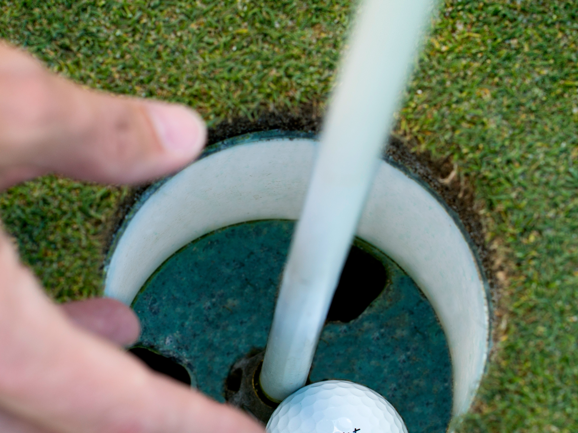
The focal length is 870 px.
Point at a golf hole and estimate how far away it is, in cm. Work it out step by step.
Position in the image: (236, 283)
Edges: (113, 238), (489, 334)
Apparent size = √((489 - 113)² + (334 - 238)²) = 388 px
Actual size ≈ 12.4 cm
Depth = focal length · actual size / apparent size = 870 · 12.4 / 388 = 27.8 cm
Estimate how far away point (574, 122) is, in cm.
22.1
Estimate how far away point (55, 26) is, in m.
0.234
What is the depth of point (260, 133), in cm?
23.5
